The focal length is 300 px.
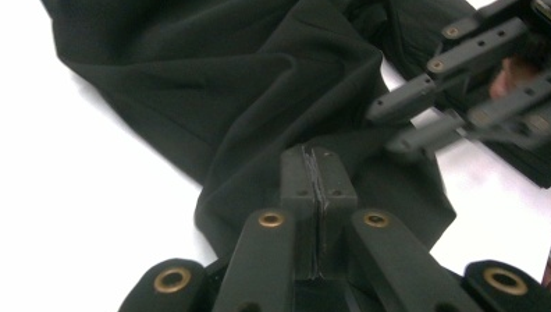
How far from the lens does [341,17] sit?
18.8cm

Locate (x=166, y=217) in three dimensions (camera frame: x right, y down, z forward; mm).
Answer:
(-48, 27, 133)

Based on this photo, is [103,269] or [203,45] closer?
[103,269]

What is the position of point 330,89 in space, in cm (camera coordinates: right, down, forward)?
(2.9, -3.5, 16.1)

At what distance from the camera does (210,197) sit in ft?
0.395

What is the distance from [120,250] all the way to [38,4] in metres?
0.146

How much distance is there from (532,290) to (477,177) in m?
0.192

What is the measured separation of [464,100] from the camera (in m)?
0.242

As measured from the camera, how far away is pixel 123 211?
128 mm

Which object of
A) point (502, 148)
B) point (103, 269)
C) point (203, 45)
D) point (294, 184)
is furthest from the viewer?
point (502, 148)

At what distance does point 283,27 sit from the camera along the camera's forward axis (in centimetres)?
17.8

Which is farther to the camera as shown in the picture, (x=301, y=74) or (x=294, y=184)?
(x=301, y=74)

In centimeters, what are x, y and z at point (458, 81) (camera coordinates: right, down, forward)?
(10.7, -4.3, 17.3)

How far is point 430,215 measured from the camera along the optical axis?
0.568ft

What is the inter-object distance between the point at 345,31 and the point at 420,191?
0.105 meters

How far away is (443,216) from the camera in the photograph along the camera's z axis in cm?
17.7

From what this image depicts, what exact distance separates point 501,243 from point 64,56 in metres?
0.271

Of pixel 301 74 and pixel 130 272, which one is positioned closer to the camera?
pixel 130 272

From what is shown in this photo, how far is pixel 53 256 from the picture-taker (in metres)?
0.113

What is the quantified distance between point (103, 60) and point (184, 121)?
56 mm

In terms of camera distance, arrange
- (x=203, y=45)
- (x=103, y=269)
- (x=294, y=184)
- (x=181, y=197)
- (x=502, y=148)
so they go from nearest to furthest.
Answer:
(x=294, y=184), (x=103, y=269), (x=181, y=197), (x=203, y=45), (x=502, y=148)

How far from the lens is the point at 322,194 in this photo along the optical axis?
0.081m

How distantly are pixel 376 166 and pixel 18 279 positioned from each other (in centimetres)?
16.1
